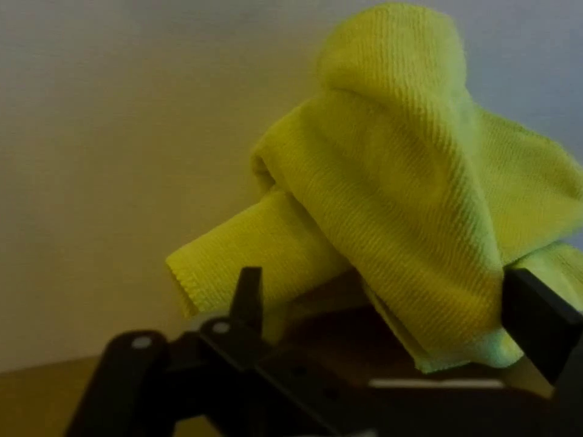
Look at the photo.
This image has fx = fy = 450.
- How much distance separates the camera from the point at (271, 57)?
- Approx. 22.0 centimetres
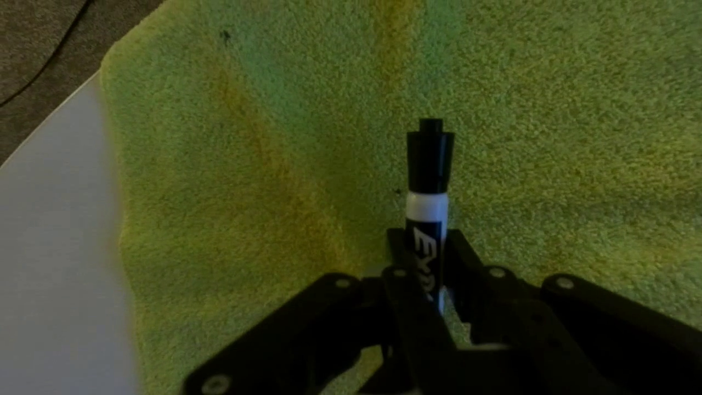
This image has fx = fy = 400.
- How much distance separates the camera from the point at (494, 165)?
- Approx. 17.4 centimetres
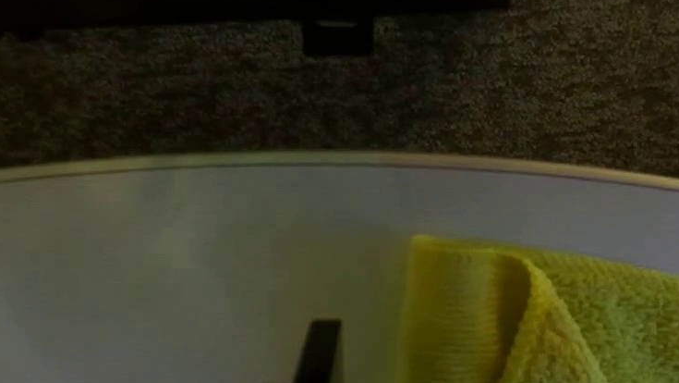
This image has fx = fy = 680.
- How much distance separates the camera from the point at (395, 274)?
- Approx. 18.0 centimetres
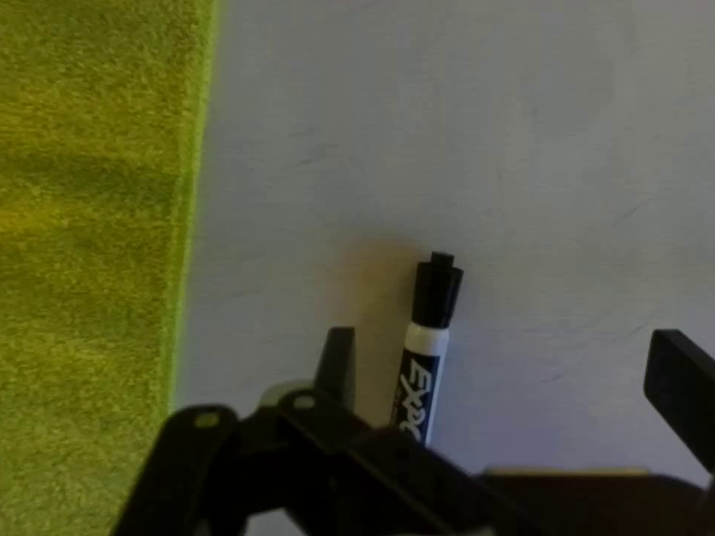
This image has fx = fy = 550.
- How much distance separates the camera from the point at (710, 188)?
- Approx. 22.2 centimetres
